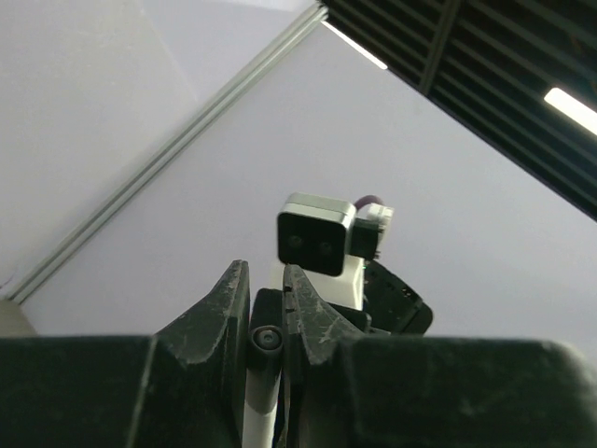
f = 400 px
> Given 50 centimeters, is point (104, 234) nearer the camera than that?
no
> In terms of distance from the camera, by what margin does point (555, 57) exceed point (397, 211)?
It's 131.4 centimeters deeper.
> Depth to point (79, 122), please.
Estimated at 65.0 centimeters.
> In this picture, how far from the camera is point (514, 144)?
Around 249.3 centimeters.
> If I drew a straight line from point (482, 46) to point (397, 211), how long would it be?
Around 208.6 centimeters.
